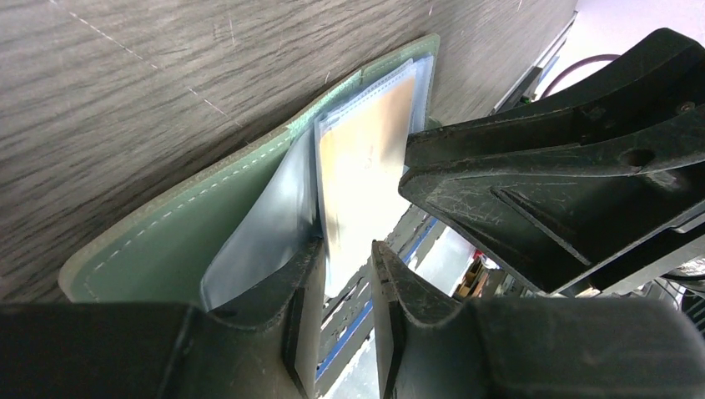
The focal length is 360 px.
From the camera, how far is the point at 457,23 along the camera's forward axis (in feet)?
0.597

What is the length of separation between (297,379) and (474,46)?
21.2cm

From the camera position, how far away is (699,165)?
0.116 m

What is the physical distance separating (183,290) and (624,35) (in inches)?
27.53

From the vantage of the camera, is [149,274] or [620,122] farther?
[620,122]

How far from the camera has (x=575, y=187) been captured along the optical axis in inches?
5.28

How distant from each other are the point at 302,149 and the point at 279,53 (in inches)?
1.14

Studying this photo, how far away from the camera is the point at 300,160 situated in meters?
0.112

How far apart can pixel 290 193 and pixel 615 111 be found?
0.138 m

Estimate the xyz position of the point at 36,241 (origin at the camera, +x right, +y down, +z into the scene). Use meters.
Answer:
(-0.056, 0.007, 0.063)

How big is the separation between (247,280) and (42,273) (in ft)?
0.181

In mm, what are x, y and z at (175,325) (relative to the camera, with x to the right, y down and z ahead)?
(-16, 12, 32)

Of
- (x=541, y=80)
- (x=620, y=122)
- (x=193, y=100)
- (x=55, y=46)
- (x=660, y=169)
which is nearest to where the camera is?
(x=55, y=46)

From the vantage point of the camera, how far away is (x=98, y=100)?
0.203 feet

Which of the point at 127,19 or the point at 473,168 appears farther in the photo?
the point at 473,168

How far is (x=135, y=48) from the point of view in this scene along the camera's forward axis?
0.208 feet

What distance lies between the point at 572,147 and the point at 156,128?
133mm

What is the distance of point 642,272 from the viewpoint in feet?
0.454

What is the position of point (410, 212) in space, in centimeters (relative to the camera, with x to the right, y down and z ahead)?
(4.2, 0.9, 25.6)

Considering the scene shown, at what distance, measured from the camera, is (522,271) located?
0.154 m

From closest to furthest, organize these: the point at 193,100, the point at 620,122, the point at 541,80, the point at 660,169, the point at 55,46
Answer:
1. the point at 55,46
2. the point at 193,100
3. the point at 660,169
4. the point at 620,122
5. the point at 541,80

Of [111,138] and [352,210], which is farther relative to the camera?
[352,210]

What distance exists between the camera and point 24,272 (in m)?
0.063
